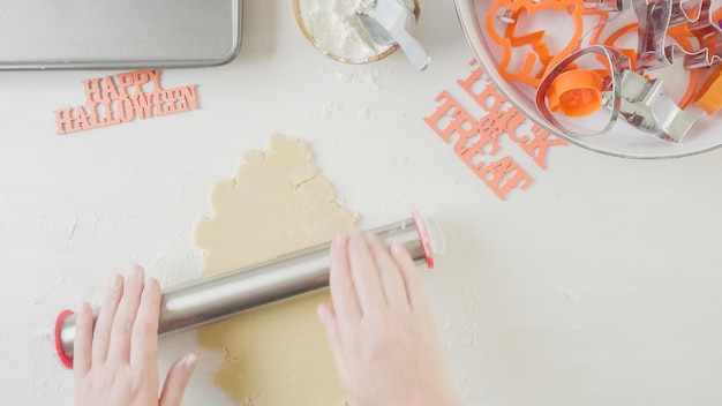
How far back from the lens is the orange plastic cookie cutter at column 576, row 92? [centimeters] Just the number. 112.5
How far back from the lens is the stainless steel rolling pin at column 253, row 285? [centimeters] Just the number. 111.7
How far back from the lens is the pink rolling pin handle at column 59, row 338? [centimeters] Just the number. 112.6
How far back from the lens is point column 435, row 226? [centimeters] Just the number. 118.2
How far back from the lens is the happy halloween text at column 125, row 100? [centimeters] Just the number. 117.9
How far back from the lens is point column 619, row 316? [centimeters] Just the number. 118.3
